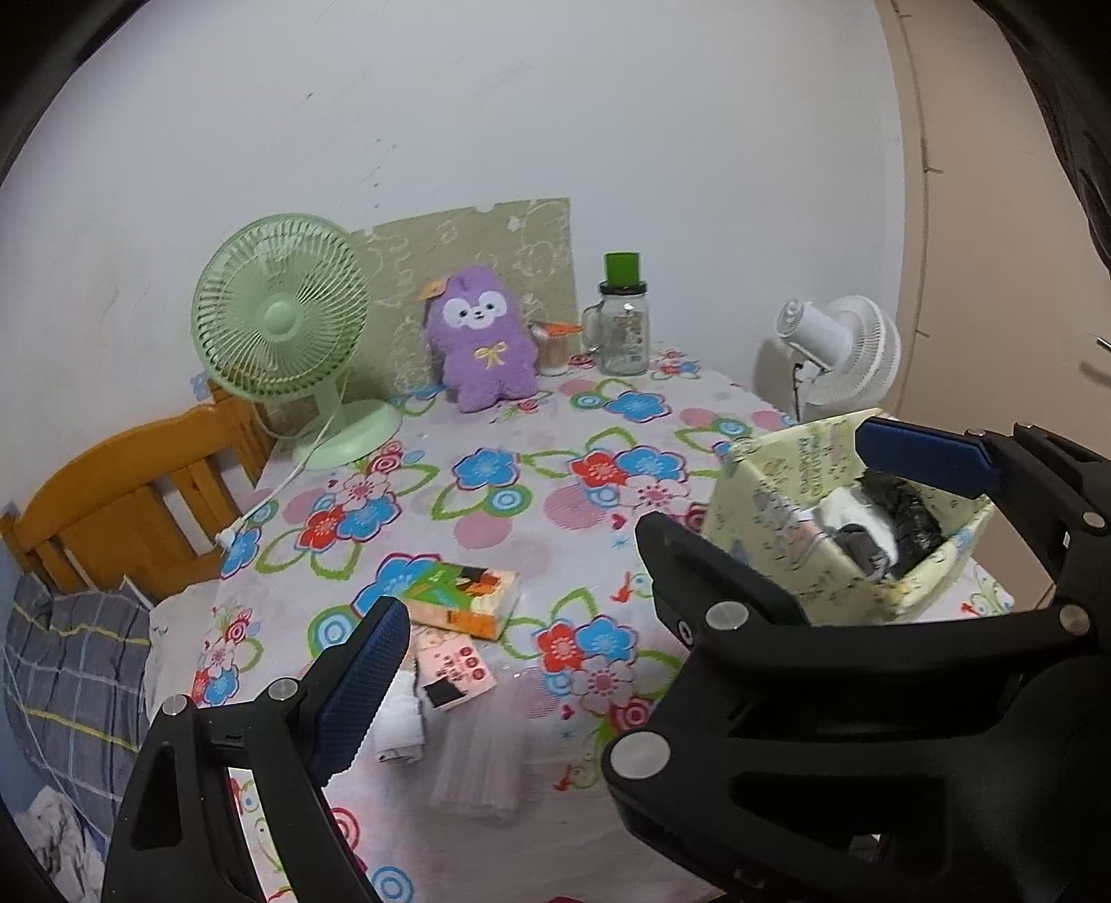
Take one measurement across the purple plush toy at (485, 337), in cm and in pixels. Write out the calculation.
Real size ≈ 12.3 cm
Edge pixels: (443, 357), (522, 321)
Size in pixels = √((522 − 443)² + (357 − 321)²) = 87 px
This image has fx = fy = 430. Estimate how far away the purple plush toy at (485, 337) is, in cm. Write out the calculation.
Distance from the camera = focal length × real size / size in pixels = 430 × 12.3 / 87 = 60.8 cm
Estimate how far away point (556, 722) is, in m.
0.233
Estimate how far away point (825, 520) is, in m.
0.315
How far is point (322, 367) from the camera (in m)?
0.419
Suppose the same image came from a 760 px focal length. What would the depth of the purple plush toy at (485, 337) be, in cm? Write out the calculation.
Distance from the camera = focal length × real size / size in pixels = 760 × 12.3 / 87 = 107.4 cm
